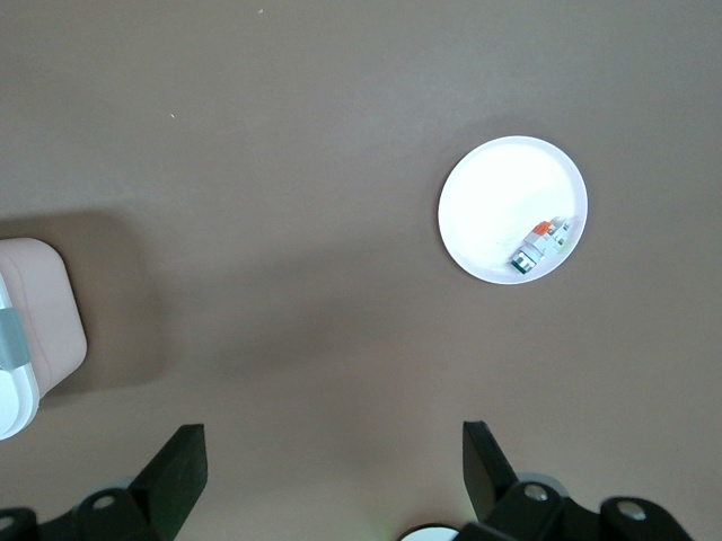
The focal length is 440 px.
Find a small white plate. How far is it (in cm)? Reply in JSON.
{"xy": [514, 183], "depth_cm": 54.9}
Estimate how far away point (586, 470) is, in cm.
64.1
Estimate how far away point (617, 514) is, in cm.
9.4
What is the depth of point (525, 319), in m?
0.592
